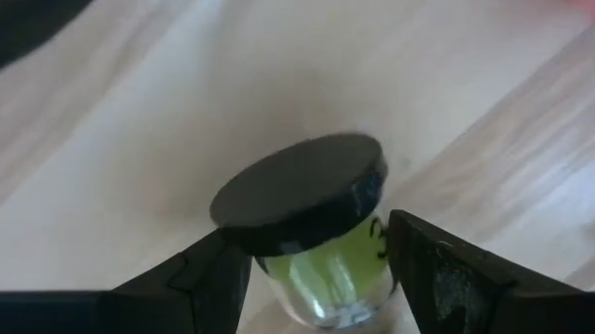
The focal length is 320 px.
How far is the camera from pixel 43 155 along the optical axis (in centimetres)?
9.5

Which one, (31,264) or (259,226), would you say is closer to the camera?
(259,226)

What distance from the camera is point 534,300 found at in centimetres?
5.0

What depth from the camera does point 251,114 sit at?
0.100m

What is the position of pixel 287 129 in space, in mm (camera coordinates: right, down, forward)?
(-3, -12, 103)

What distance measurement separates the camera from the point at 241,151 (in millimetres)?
103

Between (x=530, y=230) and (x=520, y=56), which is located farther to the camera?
(x=530, y=230)

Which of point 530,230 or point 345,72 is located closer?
point 345,72

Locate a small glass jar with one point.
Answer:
(299, 192)

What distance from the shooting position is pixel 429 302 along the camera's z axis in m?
0.080

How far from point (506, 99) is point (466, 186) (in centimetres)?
3.3

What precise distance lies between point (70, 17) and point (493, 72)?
5.07 inches

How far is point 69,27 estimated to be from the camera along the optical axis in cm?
8.6

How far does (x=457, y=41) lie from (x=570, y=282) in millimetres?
123

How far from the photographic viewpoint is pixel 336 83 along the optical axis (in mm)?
100

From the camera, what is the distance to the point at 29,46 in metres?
0.086

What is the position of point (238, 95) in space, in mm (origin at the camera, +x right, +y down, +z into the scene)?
(-18, -22, 97)
